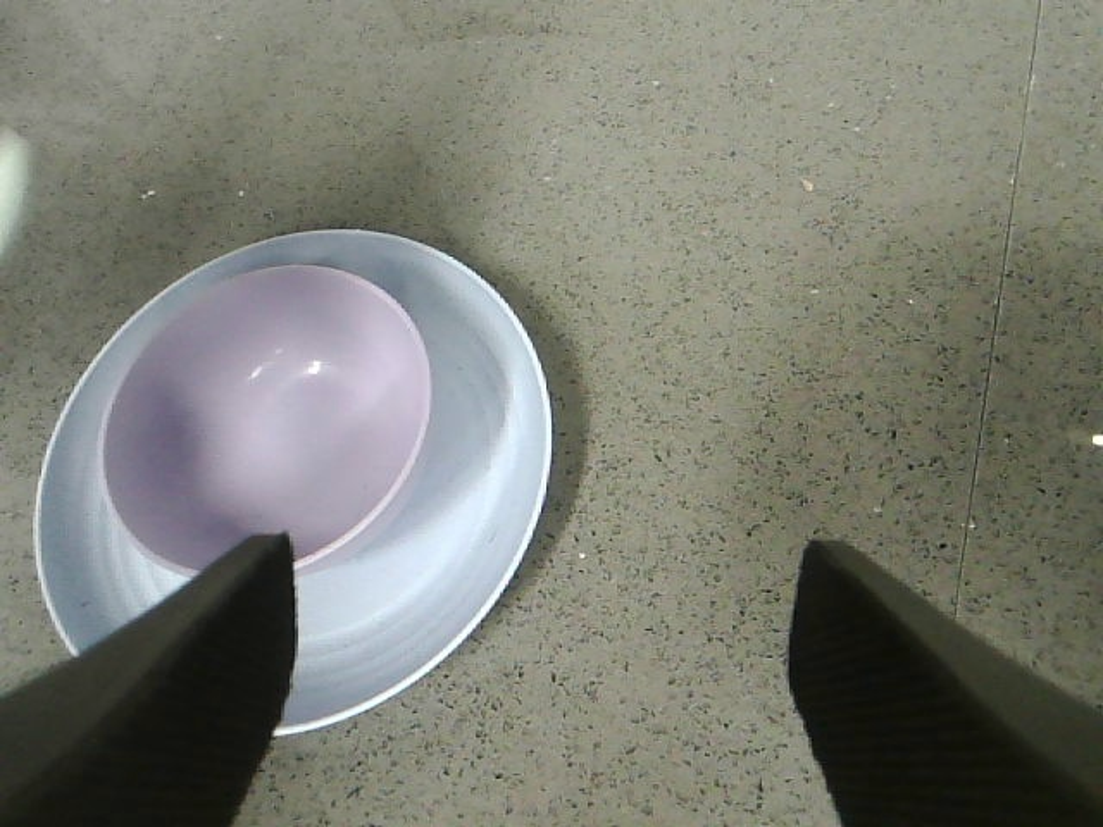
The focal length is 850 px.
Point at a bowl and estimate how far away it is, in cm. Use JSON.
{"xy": [269, 414], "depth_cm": 39.5}
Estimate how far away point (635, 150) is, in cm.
45.0
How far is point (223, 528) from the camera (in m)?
0.343
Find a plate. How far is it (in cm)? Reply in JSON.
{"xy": [385, 612], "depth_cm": 34.5}
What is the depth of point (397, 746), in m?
0.331
